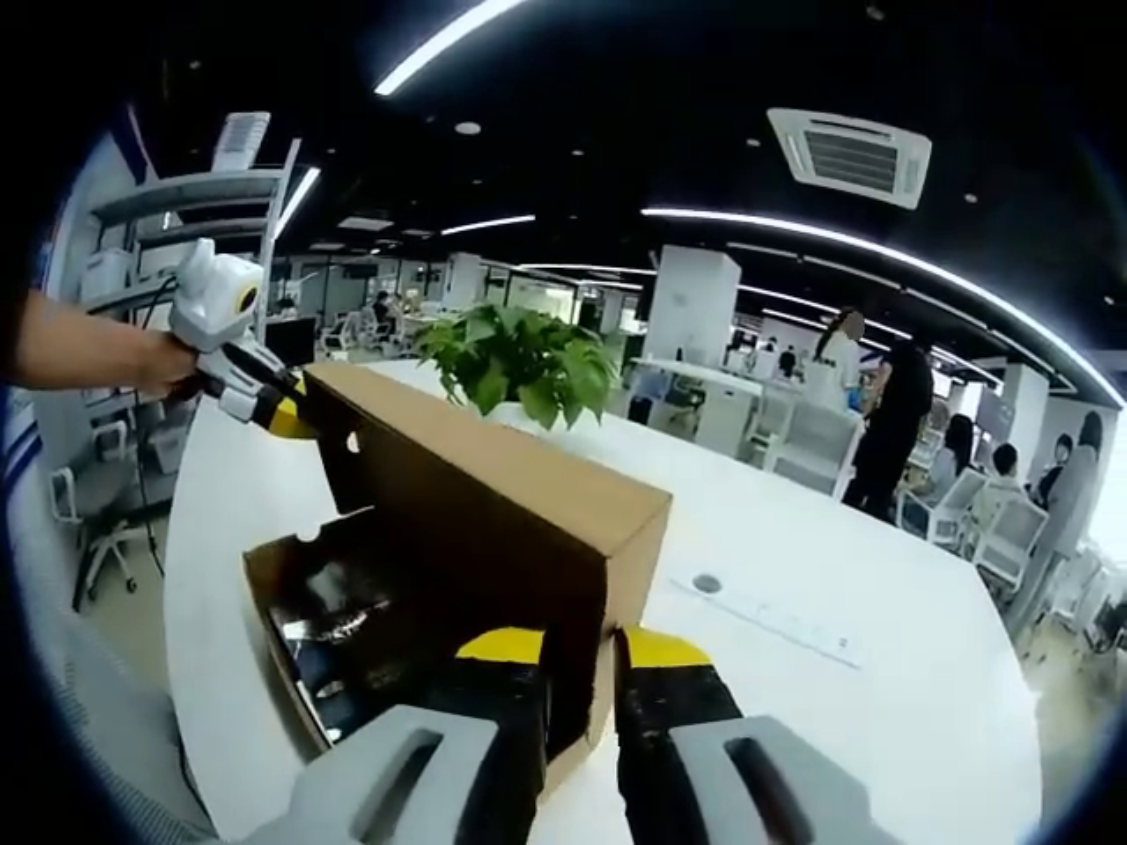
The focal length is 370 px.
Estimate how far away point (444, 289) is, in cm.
581.5
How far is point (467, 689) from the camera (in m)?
0.069
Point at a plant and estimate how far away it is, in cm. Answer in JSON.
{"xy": [522, 356], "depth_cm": 61.2}
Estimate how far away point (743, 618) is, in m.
0.393
